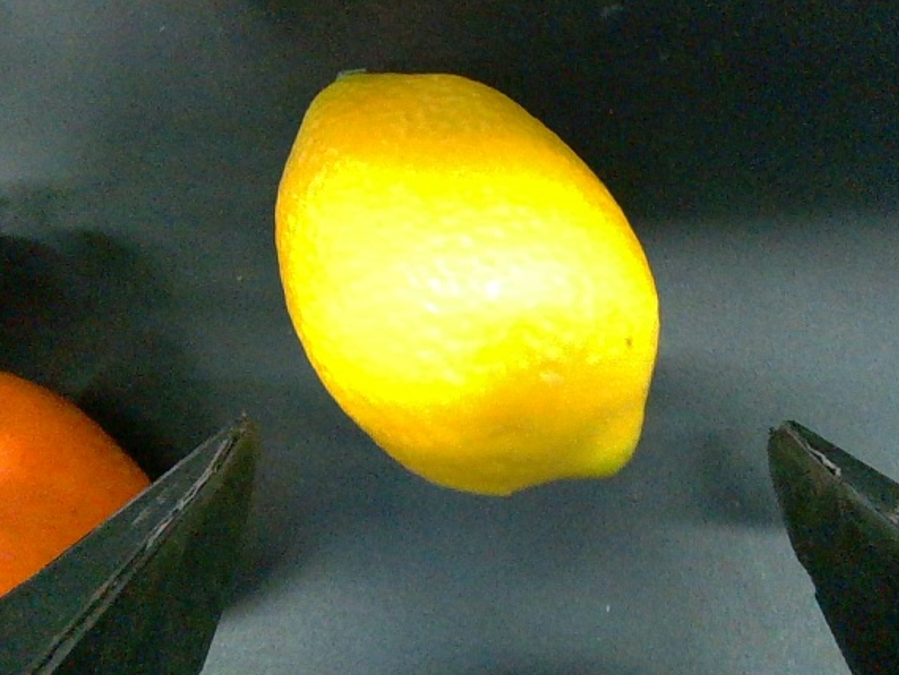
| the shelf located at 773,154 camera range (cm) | 14 |
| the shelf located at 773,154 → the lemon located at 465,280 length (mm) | 88 |
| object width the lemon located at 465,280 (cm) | 6 |
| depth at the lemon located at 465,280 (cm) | 9 |
